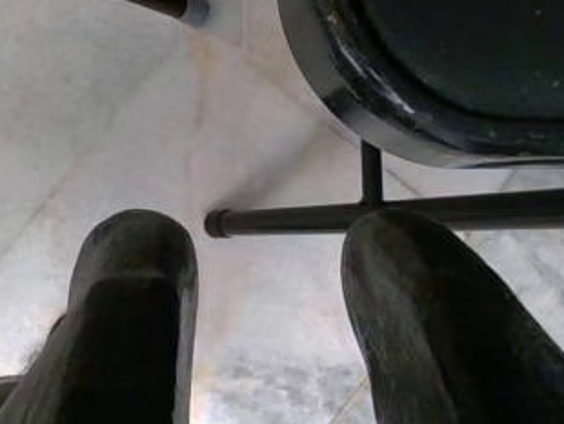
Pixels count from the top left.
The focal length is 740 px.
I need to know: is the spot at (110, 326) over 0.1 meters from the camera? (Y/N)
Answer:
N
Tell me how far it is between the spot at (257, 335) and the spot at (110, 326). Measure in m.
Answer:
0.589 meters
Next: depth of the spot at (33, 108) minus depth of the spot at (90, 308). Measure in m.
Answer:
0.535 meters
